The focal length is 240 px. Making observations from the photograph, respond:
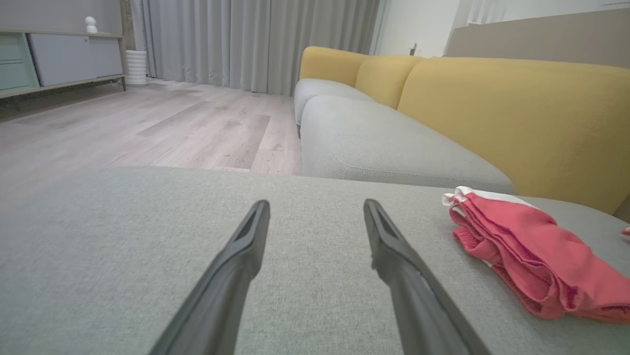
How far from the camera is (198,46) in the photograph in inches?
122.02

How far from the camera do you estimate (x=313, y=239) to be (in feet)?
0.83

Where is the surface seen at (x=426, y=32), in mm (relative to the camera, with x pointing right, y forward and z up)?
(896, 1882, 1242)

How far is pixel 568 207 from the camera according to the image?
18.62 inches

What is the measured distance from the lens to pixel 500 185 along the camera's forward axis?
2.110 ft

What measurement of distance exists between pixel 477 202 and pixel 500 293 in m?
0.09

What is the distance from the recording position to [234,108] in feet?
7.63

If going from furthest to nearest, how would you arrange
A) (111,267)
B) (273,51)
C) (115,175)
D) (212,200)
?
(273,51), (115,175), (212,200), (111,267)

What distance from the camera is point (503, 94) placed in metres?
0.79

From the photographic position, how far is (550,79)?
652 millimetres

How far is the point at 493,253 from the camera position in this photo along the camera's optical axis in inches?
9.28

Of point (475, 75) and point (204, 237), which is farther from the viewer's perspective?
point (475, 75)

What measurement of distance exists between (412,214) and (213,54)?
144.96 inches

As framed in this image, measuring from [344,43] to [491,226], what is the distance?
363.0 cm

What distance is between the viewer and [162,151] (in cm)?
125.3

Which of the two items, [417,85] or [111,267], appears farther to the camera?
[417,85]

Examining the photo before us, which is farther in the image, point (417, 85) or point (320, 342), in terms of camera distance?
point (417, 85)

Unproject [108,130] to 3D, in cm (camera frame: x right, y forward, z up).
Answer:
(-122.1, 138.2, 33.9)

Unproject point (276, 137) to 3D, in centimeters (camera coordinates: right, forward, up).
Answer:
(-27.2, 172.8, 36.2)

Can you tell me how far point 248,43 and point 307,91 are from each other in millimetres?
2009

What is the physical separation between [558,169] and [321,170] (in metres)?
0.63

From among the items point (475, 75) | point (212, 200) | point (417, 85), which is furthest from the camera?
point (417, 85)

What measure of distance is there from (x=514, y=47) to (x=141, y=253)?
5.186 feet
